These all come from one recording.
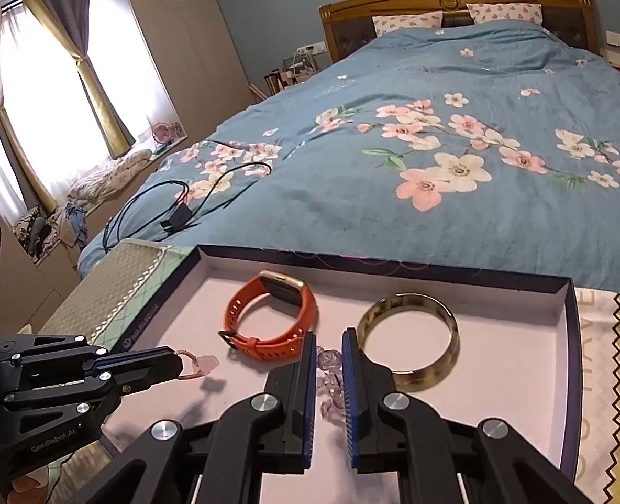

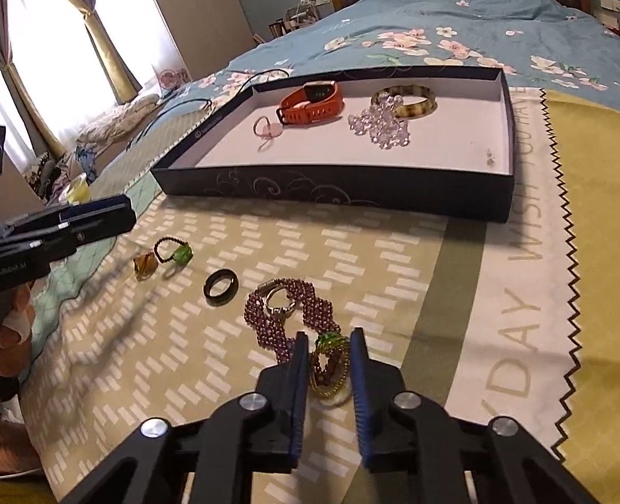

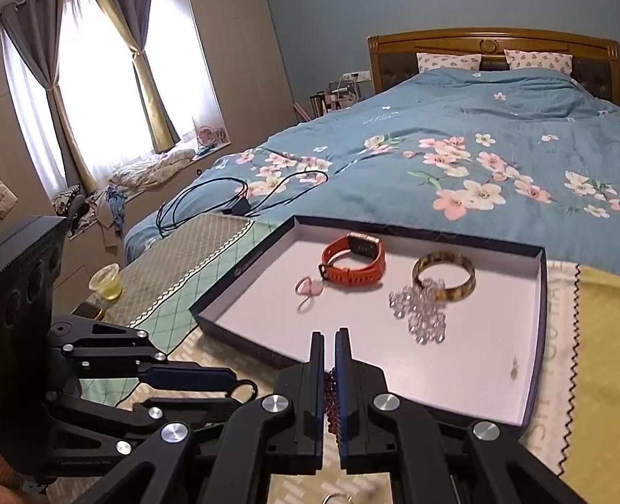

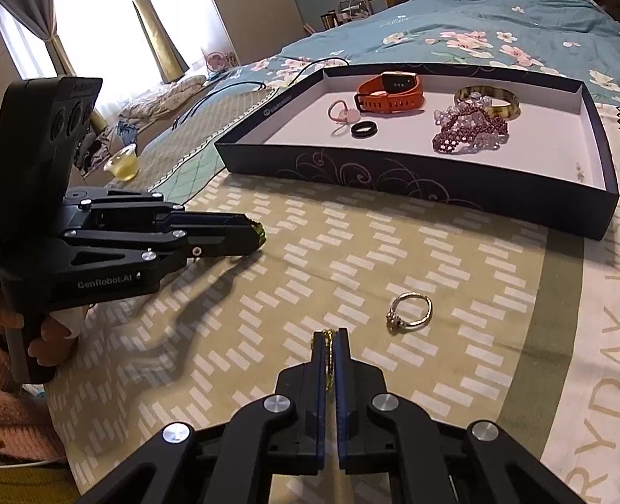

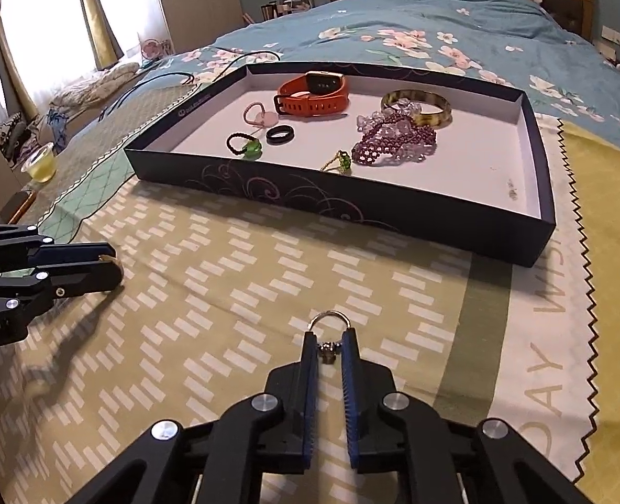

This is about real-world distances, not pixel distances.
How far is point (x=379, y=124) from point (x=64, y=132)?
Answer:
about 216.0cm
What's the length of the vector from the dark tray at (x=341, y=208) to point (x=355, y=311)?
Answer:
about 5.8cm
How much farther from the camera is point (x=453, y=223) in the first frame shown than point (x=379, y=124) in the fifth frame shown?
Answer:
12.9cm
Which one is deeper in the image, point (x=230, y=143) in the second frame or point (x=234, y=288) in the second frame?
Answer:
point (x=230, y=143) in the second frame
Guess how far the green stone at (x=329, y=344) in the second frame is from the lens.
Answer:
about 13.0cm
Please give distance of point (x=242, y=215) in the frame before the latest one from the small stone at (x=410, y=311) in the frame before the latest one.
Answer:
about 12.0cm
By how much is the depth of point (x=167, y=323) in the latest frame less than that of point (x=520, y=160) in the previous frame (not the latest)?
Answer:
3.1cm
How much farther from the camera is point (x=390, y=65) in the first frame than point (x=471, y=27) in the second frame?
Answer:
42.6cm
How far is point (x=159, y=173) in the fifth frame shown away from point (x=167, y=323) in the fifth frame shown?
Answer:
about 13.2cm
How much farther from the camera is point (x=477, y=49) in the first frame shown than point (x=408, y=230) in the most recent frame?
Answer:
98.3cm
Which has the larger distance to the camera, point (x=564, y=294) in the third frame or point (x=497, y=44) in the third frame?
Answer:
point (x=497, y=44) in the third frame
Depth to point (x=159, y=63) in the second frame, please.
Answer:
about 217.6cm
